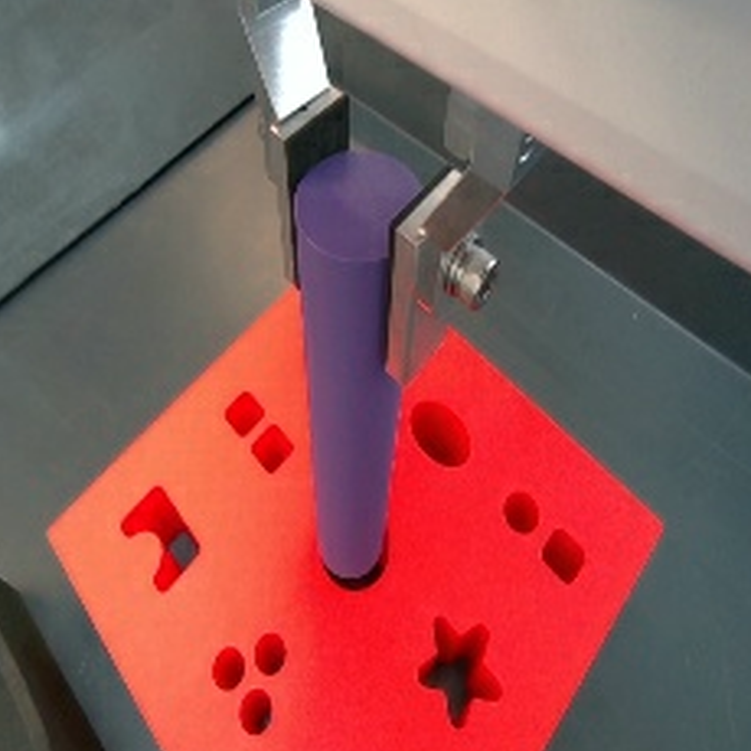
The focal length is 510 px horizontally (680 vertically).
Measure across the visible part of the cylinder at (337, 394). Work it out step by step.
Real size ≈ 14.0 cm
Opposite edges: (322, 554), (361, 151)
Size in the image = √((361 − 322)² + (554 − 151)²) = 405 px
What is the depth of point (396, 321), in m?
0.121
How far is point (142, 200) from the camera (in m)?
0.445
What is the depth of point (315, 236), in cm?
11.9
